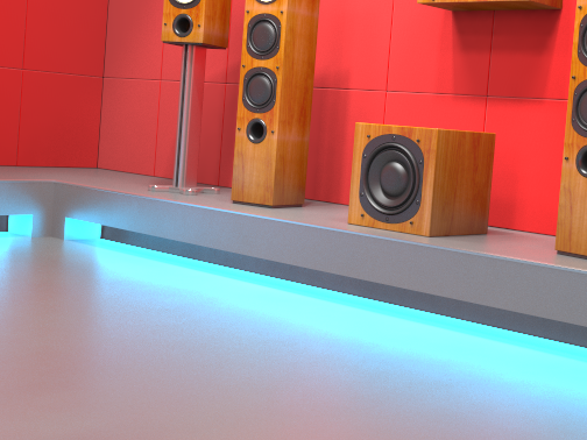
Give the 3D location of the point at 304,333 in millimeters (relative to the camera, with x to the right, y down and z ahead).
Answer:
(32, 322, 2955)

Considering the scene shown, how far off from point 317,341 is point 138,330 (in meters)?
0.49

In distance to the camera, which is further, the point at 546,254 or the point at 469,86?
the point at 469,86

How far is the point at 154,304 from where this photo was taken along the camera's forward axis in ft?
10.6

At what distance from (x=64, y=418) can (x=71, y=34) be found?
12.5 feet

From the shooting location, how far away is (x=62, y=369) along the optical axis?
2.37 m

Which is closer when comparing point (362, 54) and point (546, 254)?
point (546, 254)

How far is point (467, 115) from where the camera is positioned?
4.02 m

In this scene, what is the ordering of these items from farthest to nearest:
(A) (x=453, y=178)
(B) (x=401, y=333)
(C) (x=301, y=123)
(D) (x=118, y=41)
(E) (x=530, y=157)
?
(D) (x=118, y=41) → (C) (x=301, y=123) → (E) (x=530, y=157) → (A) (x=453, y=178) → (B) (x=401, y=333)

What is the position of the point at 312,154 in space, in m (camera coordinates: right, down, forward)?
(0.09, -0.29, 4.59)

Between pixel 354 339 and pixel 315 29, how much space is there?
163 centimetres

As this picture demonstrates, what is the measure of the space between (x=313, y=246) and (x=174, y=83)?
2016 millimetres

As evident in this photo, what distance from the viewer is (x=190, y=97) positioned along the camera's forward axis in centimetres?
443

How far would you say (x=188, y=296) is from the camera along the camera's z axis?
134 inches

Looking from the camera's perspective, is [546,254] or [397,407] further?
[546,254]

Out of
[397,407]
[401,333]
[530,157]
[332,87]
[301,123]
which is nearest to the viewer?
[397,407]

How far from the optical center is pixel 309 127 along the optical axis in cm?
418

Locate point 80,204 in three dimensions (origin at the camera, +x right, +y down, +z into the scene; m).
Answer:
(-0.91, -0.07, 4.47)

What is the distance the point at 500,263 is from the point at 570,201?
1.10 feet

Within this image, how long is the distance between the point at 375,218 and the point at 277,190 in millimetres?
604

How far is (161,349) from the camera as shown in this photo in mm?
2631

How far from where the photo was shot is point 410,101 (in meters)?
4.21

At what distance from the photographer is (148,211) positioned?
13.6ft
